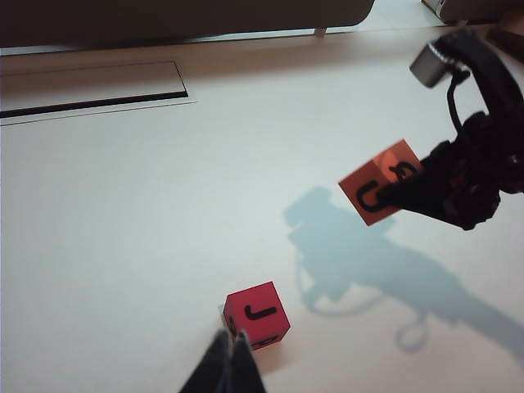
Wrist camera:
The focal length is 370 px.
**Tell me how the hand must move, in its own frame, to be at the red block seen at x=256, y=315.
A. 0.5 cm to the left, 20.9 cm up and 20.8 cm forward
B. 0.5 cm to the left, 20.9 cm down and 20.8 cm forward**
B. 0.5 cm to the left, 20.9 cm down and 20.8 cm forward

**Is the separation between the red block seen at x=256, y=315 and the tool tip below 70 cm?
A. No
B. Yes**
B. Yes

